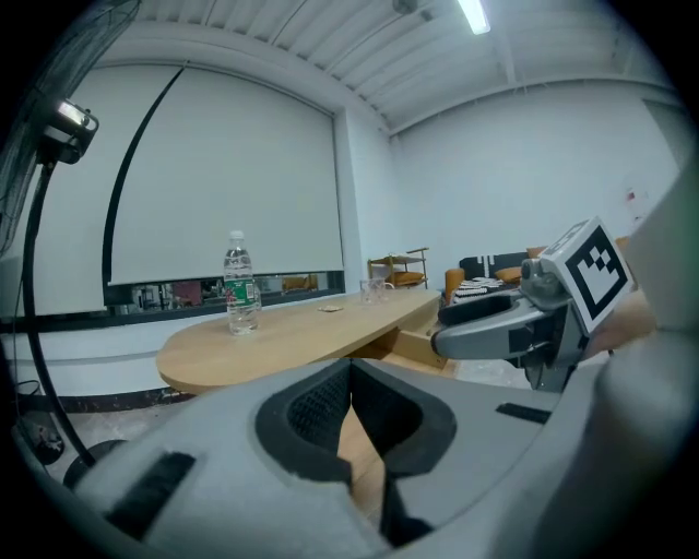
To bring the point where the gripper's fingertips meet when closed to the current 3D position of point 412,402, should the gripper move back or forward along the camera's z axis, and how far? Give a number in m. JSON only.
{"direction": "back", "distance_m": 0.050}

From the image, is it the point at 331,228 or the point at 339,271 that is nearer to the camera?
the point at 331,228

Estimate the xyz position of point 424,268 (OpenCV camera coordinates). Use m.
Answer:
(0.860, -0.133, 1.815)

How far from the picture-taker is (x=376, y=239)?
167.0cm

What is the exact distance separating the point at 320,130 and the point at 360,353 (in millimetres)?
2182

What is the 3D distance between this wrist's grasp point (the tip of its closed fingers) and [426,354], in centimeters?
30.6

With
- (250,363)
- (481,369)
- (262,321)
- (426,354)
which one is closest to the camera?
(250,363)

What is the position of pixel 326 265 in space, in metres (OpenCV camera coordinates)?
(-0.219, -0.124, 1.477)

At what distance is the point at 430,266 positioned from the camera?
205.3 cm

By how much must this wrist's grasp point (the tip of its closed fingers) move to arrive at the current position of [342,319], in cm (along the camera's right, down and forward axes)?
(-2.8, 4.7, 29.6)

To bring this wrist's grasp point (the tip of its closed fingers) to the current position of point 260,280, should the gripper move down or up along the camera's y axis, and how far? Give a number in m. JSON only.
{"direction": "up", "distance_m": 0.049}

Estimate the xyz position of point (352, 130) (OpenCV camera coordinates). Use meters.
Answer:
(0.024, -1.729, 1.523)

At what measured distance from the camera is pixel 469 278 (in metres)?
1.65

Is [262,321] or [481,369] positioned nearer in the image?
[262,321]

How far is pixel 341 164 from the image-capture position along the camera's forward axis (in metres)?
1.57

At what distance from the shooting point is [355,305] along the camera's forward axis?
1.929 feet

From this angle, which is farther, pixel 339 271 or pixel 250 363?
pixel 339 271

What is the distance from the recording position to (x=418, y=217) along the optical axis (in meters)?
2.10

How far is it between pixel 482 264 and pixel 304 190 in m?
2.01

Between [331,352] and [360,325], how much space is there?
0.416 feet

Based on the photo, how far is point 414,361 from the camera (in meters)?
0.35

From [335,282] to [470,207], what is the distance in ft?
6.07

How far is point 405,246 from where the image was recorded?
2.13 meters

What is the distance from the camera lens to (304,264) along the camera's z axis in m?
1.31

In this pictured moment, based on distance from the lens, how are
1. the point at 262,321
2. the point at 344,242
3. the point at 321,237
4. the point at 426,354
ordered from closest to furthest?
the point at 426,354 < the point at 262,321 < the point at 321,237 < the point at 344,242

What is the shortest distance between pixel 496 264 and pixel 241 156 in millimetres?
2587

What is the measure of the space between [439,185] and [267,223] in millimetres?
2122
